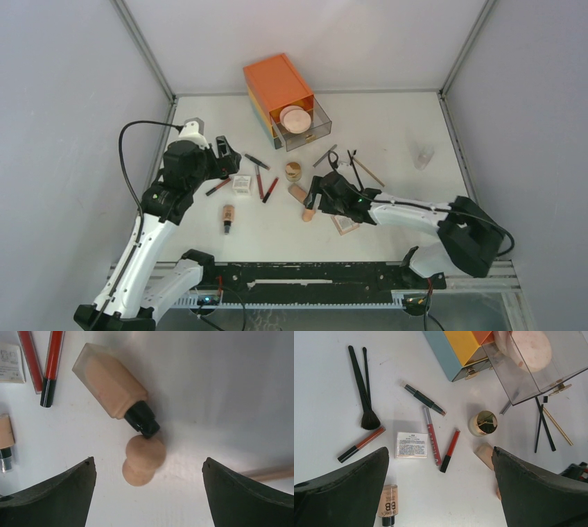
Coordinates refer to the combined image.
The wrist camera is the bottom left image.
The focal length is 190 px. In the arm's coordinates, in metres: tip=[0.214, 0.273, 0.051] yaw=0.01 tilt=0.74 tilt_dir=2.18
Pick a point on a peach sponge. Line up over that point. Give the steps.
Peach sponge: at (143, 459)
Where the gripper would land: (167, 447)
Gap right in the image ≈ -0.013 m
Gap up in the image ≈ -0.007 m
Image right, in the arm's axes = (cos(yaw), sin(yaw)) = (cos(0.01), sin(0.01)) = (1.000, 0.010)
Image up, in the arm's axes = (-sin(yaw), cos(yaw)) = (-0.010, 1.000)
Move = gap right × image right + gap up × image up = -0.013 × (1.000, 0.010) + (-0.007) × (-0.010, 1.000) = (-0.013, -0.007) m
Target = tip + move = (0.214, 0.273) + (-0.013, -0.007) = (0.201, 0.266) m
Length of the move = √((-0.013)² + (-0.007)²) = 0.015 m
Lined up before the move (within 0.02 m)? 0.015 < 0.02, so yes
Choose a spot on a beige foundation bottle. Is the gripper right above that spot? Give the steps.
Beige foundation bottle: at (110, 387)
Where the gripper would land: (167, 447)
Gap right in the image ≈ -0.046 m
Gap up in the image ≈ 0.053 m
Image right, in the arm's axes = (cos(yaw), sin(yaw)) = (cos(0.01), sin(0.01)) = (1.000, 0.010)
Image up, in the arm's axes = (-sin(yaw), cos(yaw)) = (-0.010, 1.000)
Move = gap right × image right + gap up × image up = -0.046 × (1.000, 0.010) + 0.053 × (-0.010, 1.000) = (-0.047, 0.053) m
Target = tip + move = (0.214, 0.273) + (-0.047, 0.053) = (0.167, 0.326) m
Length of the move = √((-0.047)² + 0.053²) = 0.071 m
Lined up (within 0.02 m)? 0.071 ≥ 0.02, so no
